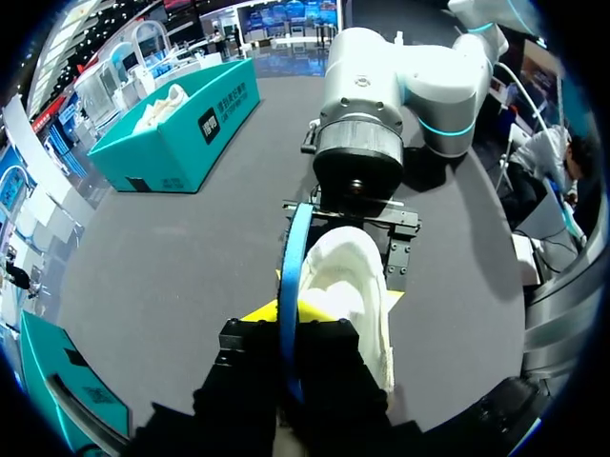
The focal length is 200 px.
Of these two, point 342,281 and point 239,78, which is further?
point 239,78

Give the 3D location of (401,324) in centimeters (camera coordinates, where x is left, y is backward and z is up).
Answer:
(-11.9, -19.1, -11.1)

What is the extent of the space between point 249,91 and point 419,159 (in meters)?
0.429

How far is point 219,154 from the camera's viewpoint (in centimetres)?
36.5

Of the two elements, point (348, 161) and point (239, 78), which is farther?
point (239, 78)

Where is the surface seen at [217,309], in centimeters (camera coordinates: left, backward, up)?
(9.7, -21.5, -9.9)

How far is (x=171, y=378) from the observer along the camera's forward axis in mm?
163

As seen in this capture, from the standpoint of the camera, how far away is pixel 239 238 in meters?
0.266

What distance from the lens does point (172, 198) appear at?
1.044 ft

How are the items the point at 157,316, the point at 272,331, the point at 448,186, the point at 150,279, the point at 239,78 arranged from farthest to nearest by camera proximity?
the point at 239,78, the point at 448,186, the point at 150,279, the point at 157,316, the point at 272,331

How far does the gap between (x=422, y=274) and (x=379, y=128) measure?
196 mm

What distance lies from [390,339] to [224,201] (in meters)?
0.300

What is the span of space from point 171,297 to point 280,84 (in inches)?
27.84

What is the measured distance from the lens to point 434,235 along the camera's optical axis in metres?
0.245

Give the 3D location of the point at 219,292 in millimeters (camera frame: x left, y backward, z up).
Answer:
(97, -227, -80)

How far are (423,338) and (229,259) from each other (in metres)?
0.263

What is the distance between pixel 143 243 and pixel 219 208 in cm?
15.7

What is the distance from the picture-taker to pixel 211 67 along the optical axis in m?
0.390

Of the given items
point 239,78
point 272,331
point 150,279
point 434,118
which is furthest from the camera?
point 239,78

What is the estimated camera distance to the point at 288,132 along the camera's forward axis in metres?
0.391

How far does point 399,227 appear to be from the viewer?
0.162 metres

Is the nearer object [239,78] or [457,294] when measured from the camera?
[457,294]

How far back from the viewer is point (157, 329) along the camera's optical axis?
198mm
